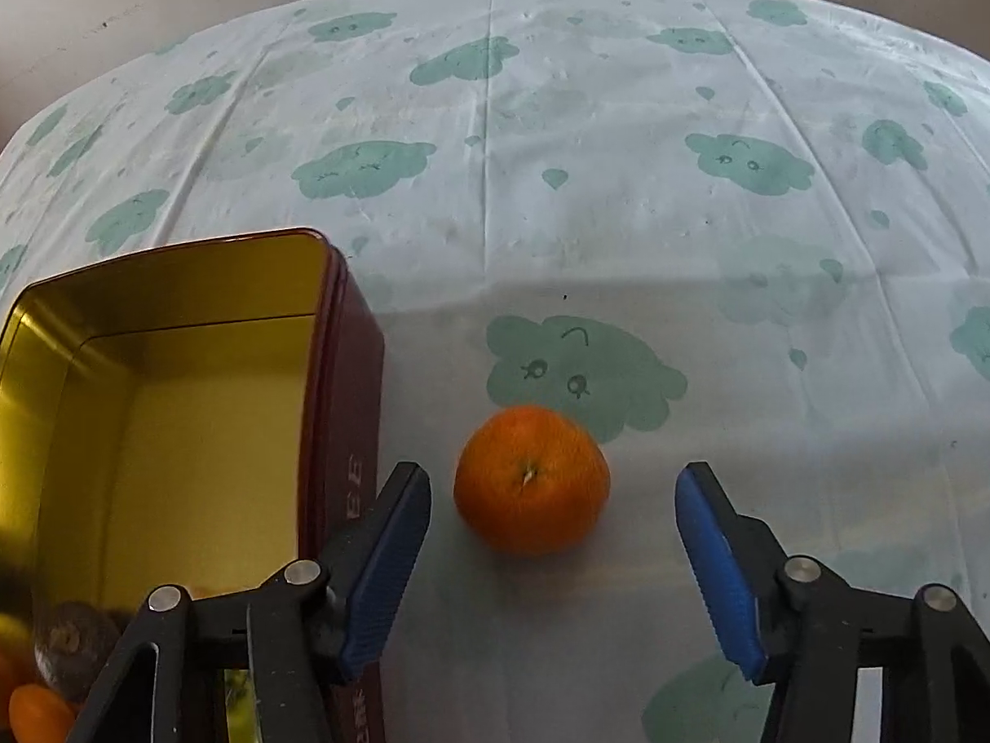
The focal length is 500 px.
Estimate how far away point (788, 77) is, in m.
0.27
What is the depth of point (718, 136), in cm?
23.1
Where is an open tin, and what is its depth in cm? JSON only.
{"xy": [151, 294], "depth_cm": 14.4}
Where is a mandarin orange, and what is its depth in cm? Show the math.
Position in the image: (530, 490)
Opposite edges: (463, 447), (598, 520)
Size in pixels = sqrt((598 - 463)^2 + (520 - 447)^2) = 153 px
Physical size ≈ 3.9 cm
Distance from the camera = focal length * physical size / size in pixels = 500 * 3.9 / 153 = 12.7 cm
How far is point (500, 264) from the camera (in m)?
0.19
